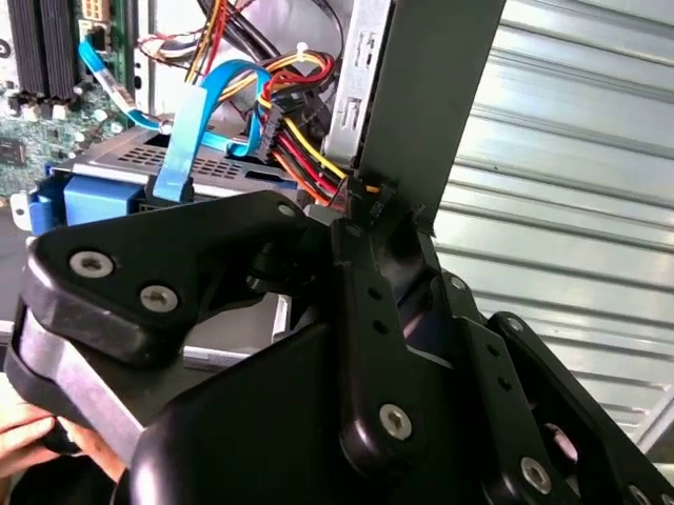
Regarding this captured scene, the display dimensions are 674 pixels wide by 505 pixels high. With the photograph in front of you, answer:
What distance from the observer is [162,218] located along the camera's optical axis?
0.287 ft

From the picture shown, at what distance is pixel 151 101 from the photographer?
299 millimetres

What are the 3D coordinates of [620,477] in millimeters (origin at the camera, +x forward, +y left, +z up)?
(80, -55, -44)

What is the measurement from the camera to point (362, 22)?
0.465 feet

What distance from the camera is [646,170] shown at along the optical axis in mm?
343

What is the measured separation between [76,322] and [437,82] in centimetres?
13.2

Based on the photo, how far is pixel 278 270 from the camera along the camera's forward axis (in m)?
0.11

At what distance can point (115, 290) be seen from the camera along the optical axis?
67mm

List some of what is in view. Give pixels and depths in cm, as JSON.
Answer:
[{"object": "disk", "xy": [116, 169], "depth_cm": 18.6}]

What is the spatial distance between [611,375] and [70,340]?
1.732 ft

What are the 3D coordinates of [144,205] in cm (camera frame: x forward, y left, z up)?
(18.5, 8.5, 2.0)

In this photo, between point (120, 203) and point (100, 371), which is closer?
point (100, 371)

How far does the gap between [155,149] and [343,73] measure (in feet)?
0.41

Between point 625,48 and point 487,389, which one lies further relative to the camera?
point 625,48

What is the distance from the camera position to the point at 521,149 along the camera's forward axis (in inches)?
13.11

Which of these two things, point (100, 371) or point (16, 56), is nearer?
point (100, 371)

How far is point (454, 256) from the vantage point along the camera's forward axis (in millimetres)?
379

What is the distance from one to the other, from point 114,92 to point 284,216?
195mm
